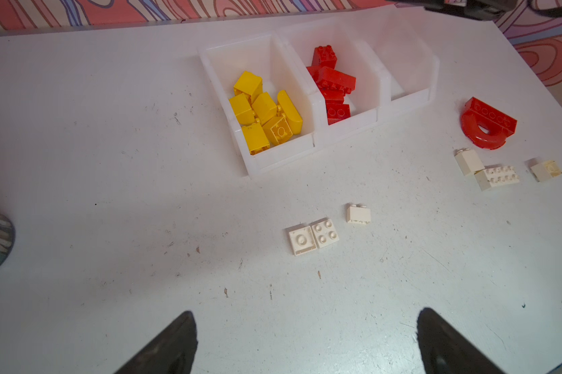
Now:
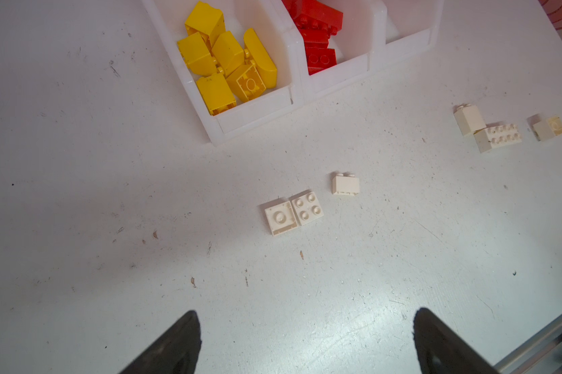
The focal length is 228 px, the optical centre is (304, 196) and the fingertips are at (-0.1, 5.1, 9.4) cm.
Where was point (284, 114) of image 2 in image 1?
[307, 155]
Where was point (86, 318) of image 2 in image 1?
[137, 317]
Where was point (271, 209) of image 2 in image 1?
[294, 232]
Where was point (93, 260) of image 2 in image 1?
[147, 268]
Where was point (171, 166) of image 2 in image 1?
[214, 194]
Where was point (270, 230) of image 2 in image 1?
[292, 250]
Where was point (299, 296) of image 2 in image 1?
[317, 312]
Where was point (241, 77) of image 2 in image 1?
[274, 126]
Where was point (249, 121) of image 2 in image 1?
[279, 160]
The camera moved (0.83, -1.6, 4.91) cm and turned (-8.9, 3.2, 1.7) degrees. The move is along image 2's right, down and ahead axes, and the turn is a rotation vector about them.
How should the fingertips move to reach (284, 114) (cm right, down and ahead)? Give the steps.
Same point in image 1: (307, 155)
Lens distortion: small
Corrected for the turn = (307, 155) rotated by (8.9, -3.2, -1.7) degrees = (292, 117)
Shift in x = 292 - 284 = 8 px, too small to triangulate
Estimated depth ≈ 28.2 cm
Right of the camera ≈ -2.5 cm
Down from the camera ≈ -9.4 cm
From the fingertips = (right, down, depth) - fingertips = (-2.5, -9.4, 28.2) - (-0.1, 5.1, 9.4) = (-2.4, -14.5, 18.8) cm
Between the fingers? no
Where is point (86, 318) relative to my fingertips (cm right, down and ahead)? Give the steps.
Same point in image 1: (137, 317)
Lens distortion: small
Corrected for the turn = (137, 317) rotated by (8.9, -3.2, -1.7) degrees = (132, 283)
Shift in x = 132 - 86 = 46 px
Pixels from centre = 132 - 304 = -172 px
Depth = (focal length × move right - pixels from centre × move ahead) / shift = (228 × 0.83 - (-172) × 4.91) / 46 = (189.24 - (-844.52)) / 46 = 1033.76 / 46 = 22.5 cm
Right of the camera ≈ -21.7 cm
Down from the camera ≈ 11.5 cm
From the fingertips = (right, down, depth) - fingertips = (-21.7, 11.5, 22.5) - (-0.1, 5.1, 9.4) = (-21.6, 6.4, 13.1) cm
Between the fingers? no
